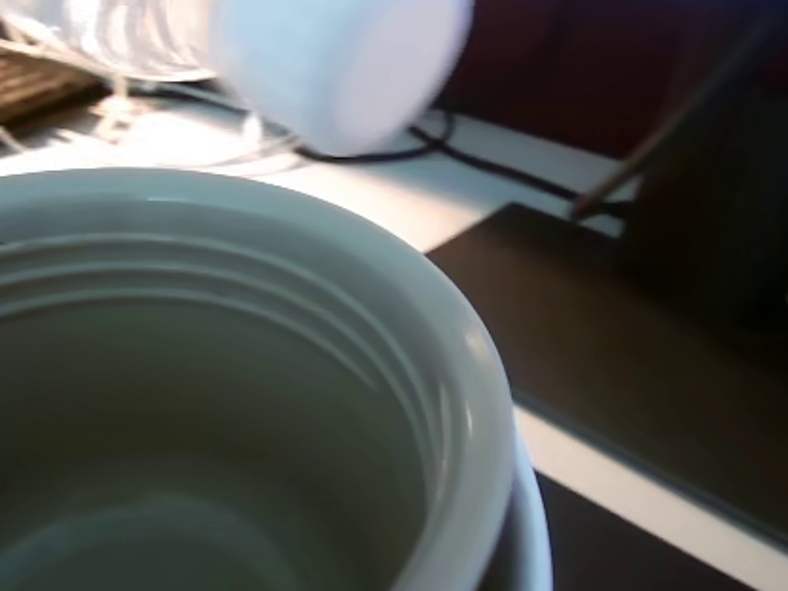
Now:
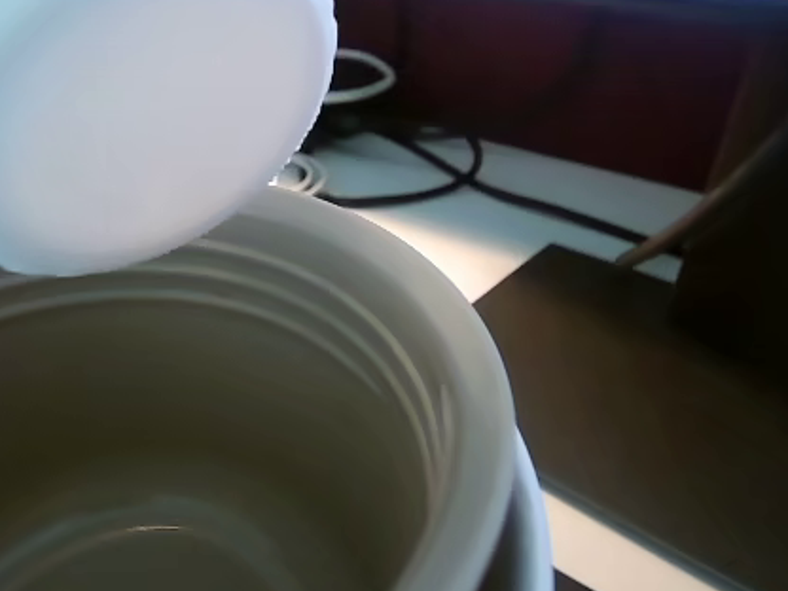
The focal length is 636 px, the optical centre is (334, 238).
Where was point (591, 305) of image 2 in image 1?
[544, 253]
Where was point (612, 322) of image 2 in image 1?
[561, 267]
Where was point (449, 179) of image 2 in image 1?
[422, 144]
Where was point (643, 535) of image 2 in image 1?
[571, 428]
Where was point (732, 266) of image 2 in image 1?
[668, 217]
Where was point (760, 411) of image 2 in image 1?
[683, 342]
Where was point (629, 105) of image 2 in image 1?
[593, 86]
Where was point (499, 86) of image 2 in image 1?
[474, 63]
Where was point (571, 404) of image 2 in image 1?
[518, 327]
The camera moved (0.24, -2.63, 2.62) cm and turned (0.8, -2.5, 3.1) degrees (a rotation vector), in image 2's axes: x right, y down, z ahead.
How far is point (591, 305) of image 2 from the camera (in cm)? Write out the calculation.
In image 1: (544, 253)
Lens distortion: small
Without the rotation = (544, 253) rotated by (-0.8, 2.5, -3.1) degrees = (576, 250)
Shift in y = 250 - 305 = -55 px
Pixels from centre = 250 - 238 = 12 px
Depth = (focal length * move down - pixels from centre * move ahead) / shift = (636 * (-2.63) - 12 * 2.62) / (-55) = (-1672.68 - 31.44) / (-55) = -1704.12 / (-55) = 31.0 cm
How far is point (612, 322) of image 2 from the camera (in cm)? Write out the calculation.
In image 1: (561, 267)
Lens distortion: small
Without the rotation = (561, 267) rotated by (-0.8, 2.5, -3.1) degrees = (594, 263)
Shift in y = 263 - 322 = -59 px
Pixels from centre = 263 - 238 = 25 px
Depth = (focal length * move down - pixels from centre * move ahead) / shift = (636 * (-2.63) - 25 * 2.62) / (-59) = (-1672.68 - 65.5) / (-59) = -1738.18 / (-59) = 29.5 cm
